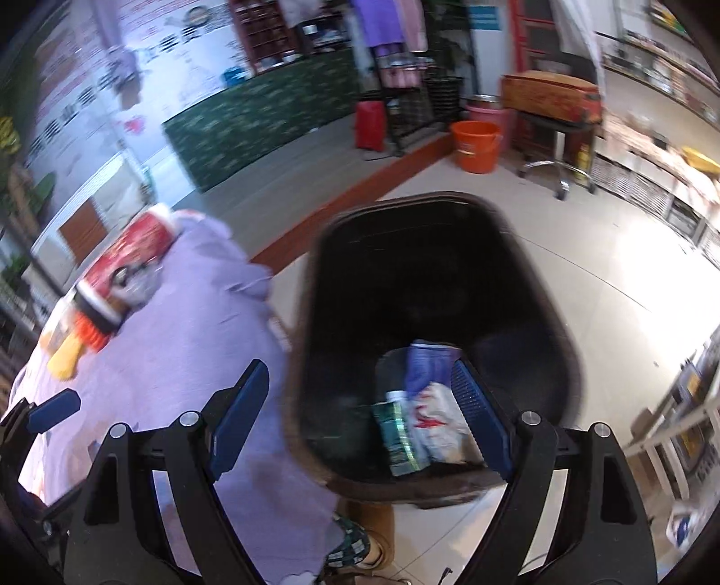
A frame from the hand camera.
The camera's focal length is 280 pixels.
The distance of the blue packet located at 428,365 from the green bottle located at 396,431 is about 12.5 cm.
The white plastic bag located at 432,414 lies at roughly 35.7 cm from the camera.
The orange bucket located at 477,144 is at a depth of 126.6 cm.
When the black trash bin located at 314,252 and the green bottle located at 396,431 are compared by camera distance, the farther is the green bottle.
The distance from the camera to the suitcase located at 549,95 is 80.2 cm.
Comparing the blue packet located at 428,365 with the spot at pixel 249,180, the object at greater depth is the spot at pixel 249,180.
